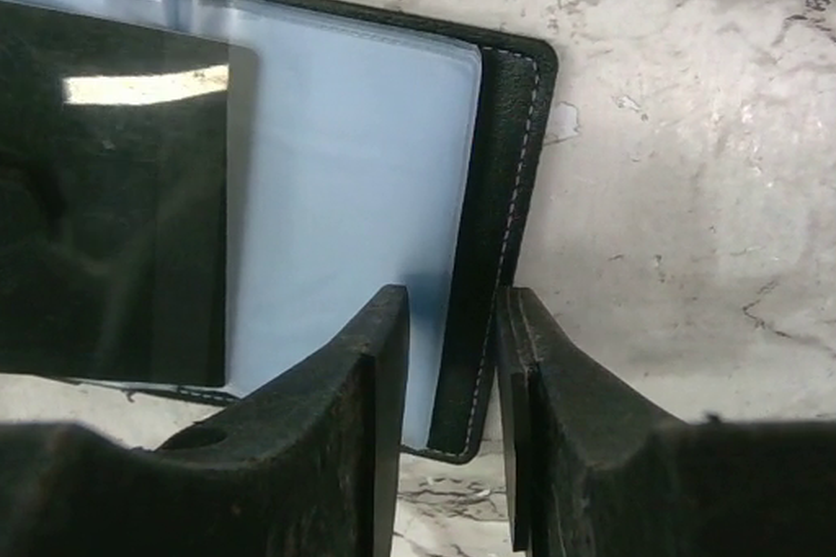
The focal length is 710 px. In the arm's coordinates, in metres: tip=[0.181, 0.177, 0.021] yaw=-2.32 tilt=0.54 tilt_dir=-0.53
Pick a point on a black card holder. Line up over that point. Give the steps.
Black card holder: at (518, 57)
Spot straight below the gripper: (460, 284)
Error right in the picture ≈ 0.012 m
Error up in the picture ≈ 0.049 m
Picture right, in the arm's axes = (cos(yaw), sin(yaw)) = (cos(-2.32), sin(-2.32)) = (-0.681, -0.732)
Picture up, in the arm's axes = (-sin(yaw), cos(yaw)) = (0.732, -0.681)
Move = error right × picture right + error up × picture up = 0.012 × (-0.681, -0.732) + 0.049 × (0.732, -0.681) = (0.028, -0.042) m
Goal = tip + move = (0.181, 0.177) + (0.028, -0.042) = (0.209, 0.135) m
Length of the move = √(0.028² + (-0.042)²) = 0.050 m
Lined up before the move (within 0.02 m)? 0.050 ≥ 0.02, so no
